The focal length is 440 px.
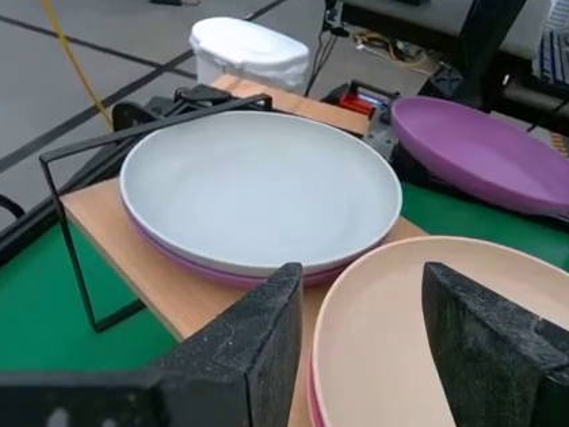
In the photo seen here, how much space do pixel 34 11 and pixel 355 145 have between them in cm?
365.1

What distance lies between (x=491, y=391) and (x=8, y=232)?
51.1 centimetres

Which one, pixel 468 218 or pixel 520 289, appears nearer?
pixel 520 289

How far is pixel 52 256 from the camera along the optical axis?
1.558 ft

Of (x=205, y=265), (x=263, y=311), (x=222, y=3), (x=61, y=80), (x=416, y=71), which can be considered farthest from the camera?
(x=222, y=3)

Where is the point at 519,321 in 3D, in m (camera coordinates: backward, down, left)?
(-0.069, 0.018, -0.039)

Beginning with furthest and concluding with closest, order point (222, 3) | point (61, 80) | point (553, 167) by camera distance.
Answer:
point (222, 3)
point (61, 80)
point (553, 167)

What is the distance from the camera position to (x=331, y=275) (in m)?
0.261

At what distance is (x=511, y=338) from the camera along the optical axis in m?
0.064

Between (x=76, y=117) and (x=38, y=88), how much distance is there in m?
0.359

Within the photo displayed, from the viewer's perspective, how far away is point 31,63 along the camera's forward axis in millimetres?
2666

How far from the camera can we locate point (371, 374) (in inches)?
9.19

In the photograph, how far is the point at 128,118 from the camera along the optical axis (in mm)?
667

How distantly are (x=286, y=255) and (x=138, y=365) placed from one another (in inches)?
7.34

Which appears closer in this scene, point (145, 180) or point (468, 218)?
point (145, 180)

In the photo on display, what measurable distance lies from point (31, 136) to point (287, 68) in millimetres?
1324

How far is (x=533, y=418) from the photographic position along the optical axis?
0.057 m

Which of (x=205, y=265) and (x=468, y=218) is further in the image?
(x=468, y=218)

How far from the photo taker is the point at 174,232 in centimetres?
30.6

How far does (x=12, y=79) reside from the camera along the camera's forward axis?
8.170 ft

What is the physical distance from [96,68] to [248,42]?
5.016ft

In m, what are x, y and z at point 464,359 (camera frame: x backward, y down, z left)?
(-0.079, 0.028, -0.034)

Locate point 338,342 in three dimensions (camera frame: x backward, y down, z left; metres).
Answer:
(-0.223, 0.066, -0.028)
